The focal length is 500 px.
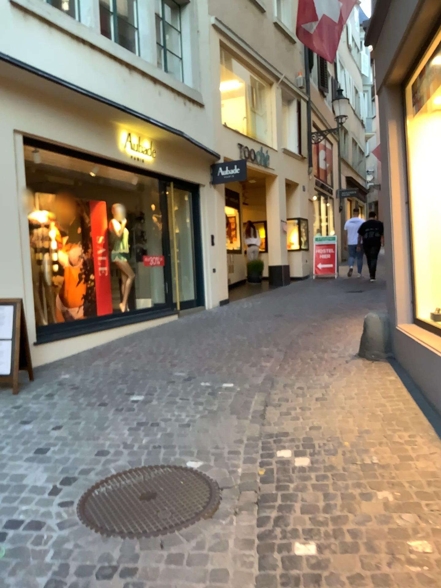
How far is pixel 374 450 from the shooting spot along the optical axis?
9.62 feet

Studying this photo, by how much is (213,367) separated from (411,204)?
8.03ft

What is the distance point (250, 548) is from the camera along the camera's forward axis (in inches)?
83.3

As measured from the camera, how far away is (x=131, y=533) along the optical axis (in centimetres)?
225

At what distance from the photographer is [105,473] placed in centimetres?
283

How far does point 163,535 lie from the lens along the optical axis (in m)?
2.23

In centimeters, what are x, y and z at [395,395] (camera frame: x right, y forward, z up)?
(137, 385, -84)

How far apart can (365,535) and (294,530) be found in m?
0.31

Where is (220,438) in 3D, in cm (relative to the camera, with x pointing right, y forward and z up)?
(1, 327, -100)

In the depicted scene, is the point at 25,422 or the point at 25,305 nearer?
the point at 25,422

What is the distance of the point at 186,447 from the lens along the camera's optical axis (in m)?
3.14

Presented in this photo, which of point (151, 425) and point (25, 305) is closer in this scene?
point (151, 425)

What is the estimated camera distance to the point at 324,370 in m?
4.71

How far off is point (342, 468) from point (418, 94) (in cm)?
307

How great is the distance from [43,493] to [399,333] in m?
3.17

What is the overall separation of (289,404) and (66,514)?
6.37ft

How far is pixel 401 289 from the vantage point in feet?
15.5

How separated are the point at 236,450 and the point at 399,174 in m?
3.07

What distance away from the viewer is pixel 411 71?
156 inches

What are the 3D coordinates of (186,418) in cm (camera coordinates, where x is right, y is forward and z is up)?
(-25, 364, -96)
